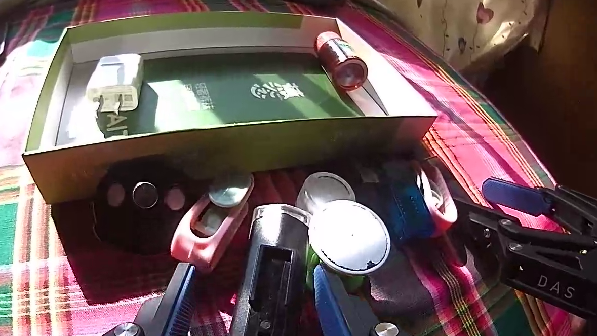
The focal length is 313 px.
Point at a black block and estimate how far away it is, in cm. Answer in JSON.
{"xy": [269, 282], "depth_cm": 10.9}
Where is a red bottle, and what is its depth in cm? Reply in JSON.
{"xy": [344, 61], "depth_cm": 21.2}
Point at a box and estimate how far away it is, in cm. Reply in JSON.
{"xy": [224, 144], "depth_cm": 14.1}
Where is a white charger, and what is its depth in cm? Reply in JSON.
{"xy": [115, 82], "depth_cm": 16.7}
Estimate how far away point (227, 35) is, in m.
0.239
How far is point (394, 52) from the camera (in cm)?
32.9
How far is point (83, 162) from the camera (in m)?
0.120
